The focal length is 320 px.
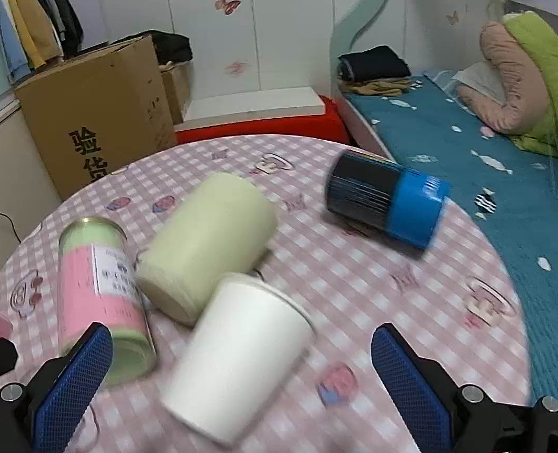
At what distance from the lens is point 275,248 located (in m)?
0.299

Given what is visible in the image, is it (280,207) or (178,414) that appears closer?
(178,414)

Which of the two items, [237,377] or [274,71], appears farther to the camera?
[274,71]

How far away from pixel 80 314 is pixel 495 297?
1.068 ft

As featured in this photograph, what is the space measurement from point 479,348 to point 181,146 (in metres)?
0.459

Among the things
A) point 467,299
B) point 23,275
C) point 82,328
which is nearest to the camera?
point 82,328

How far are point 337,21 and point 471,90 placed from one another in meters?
0.726

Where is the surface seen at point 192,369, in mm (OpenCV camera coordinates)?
(-45, 77, 158)

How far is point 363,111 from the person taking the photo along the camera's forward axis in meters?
1.247

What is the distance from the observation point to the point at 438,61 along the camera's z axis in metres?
1.505

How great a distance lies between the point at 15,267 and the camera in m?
0.294

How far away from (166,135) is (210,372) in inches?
45.18

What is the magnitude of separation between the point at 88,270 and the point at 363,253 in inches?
9.02

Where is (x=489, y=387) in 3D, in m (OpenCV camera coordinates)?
(0.158, 0.114, 0.178)

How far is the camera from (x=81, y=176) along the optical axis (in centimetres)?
100.6

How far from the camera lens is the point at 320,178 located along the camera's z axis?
382 millimetres

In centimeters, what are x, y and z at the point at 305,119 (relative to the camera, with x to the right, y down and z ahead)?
(12.4, -47.2, 136.9)

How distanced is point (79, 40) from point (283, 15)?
3.246 feet

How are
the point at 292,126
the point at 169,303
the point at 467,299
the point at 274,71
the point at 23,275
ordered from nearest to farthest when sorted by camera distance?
the point at 169,303, the point at 467,299, the point at 23,275, the point at 292,126, the point at 274,71

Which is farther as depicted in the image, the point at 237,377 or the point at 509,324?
the point at 509,324

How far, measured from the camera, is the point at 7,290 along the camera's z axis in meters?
0.266

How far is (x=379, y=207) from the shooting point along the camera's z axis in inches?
10.60

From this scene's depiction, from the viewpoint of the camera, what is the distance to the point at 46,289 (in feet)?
0.879
